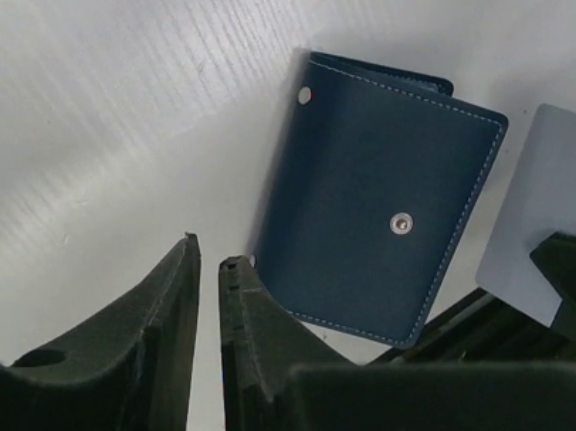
**Give the 3D distance separating point x=477, y=88 and point x=243, y=340. Round it.**
21 cm

**Give the 3D distance separating point x=280, y=182 and point x=71, y=369. Round it.**
15 cm

**Give the 3D distance separating point x=417, y=233 and point x=362, y=382. Round it.**
20 cm

**From the camera's point of view, is point x=71, y=369 or point x=280, y=182 farther away?**
point x=280, y=182

